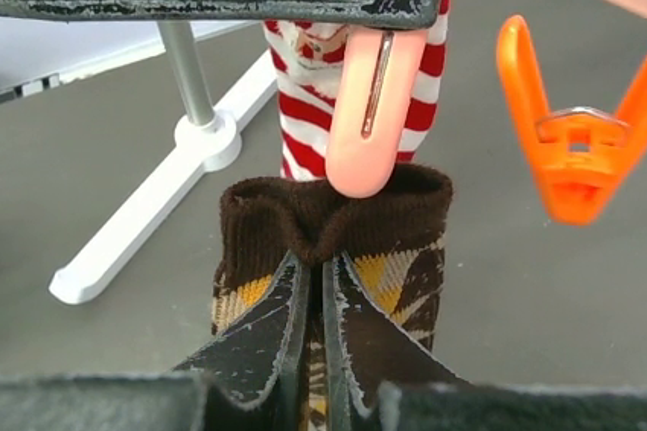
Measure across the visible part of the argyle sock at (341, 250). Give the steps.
Real size ≈ 5.6 cm
Endpoints: (222, 241), (444, 259)
Size in pixels = √((444 - 222)² + (259 - 241)²) = 223 px
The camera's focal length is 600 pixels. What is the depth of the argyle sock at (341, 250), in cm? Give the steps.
Distance from the camera = focal length · real size / size in pixels = 600 · 5.6 / 223 = 15.1 cm
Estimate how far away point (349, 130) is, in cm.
12.1
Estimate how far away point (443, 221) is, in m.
0.150
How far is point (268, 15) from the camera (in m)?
0.110
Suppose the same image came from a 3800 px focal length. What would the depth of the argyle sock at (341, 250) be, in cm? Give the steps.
Distance from the camera = focal length · real size / size in pixels = 3800 · 5.6 / 223 = 95.4 cm
